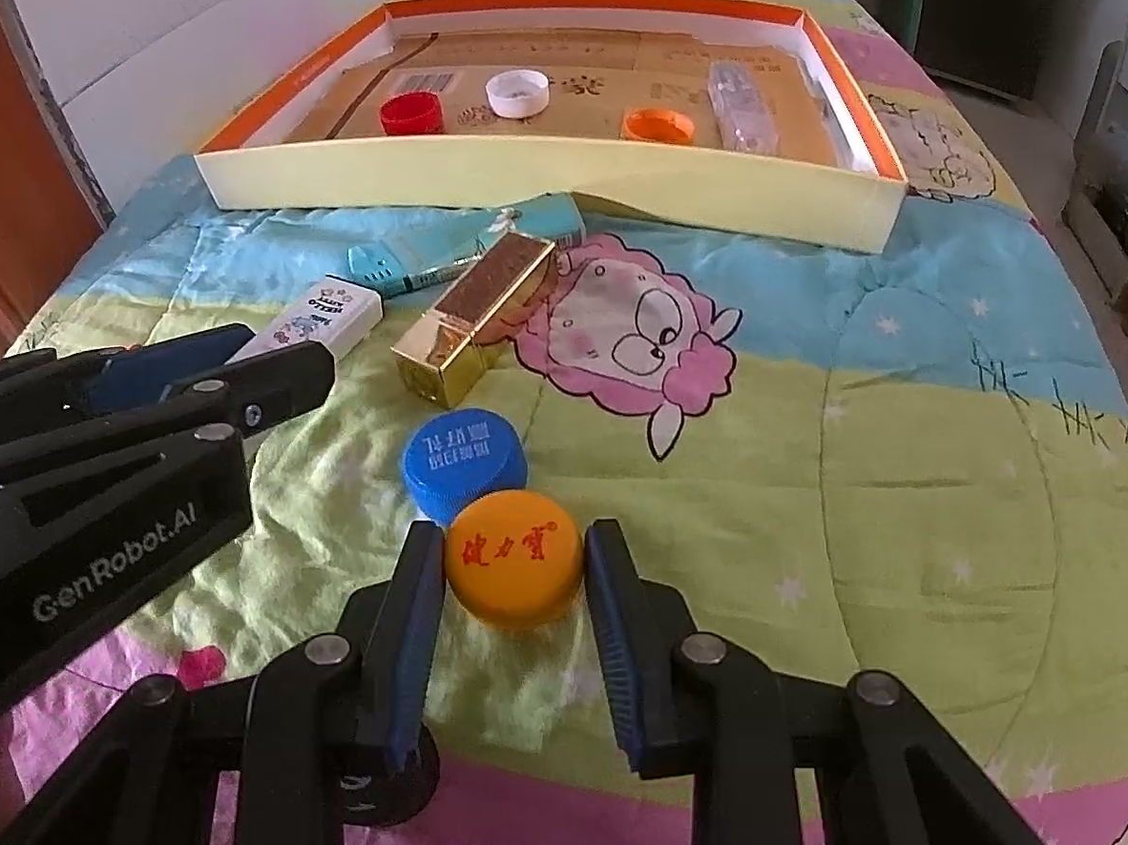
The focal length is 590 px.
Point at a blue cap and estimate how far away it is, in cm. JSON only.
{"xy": [468, 453], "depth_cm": 14.1}
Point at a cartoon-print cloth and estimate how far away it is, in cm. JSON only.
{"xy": [870, 462], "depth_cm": 14.0}
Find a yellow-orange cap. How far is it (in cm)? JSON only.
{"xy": [511, 552], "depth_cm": 11.8}
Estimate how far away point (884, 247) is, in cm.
19.3
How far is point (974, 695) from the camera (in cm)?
9.5
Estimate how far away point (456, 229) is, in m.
0.202
